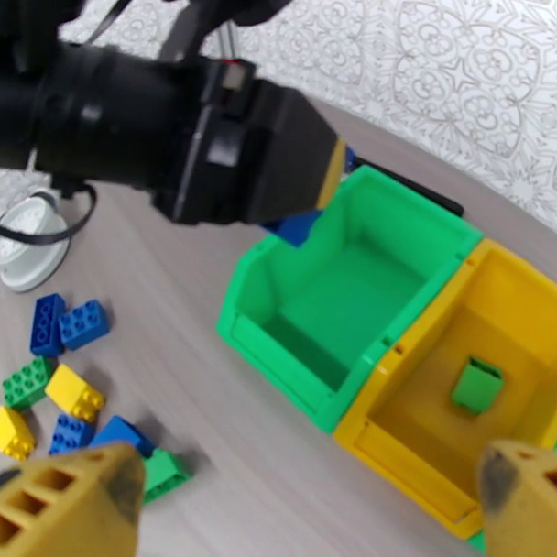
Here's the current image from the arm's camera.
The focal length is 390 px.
**Question:** Annotating this image, I draw a line starting at the gripper and ending at the white disc near (x=35, y=263). Does it head right or left?
**Answer:** left

**Question:** If the camera were rotated 180 degrees about its viewing axis, would the white disc near (x=35, y=263) appear to the right of the gripper?
**Answer:** yes

**Question:** Would the yellow container near (x=502, y=322) have to move rightward in the picture to reach its centre?
**Answer:** no

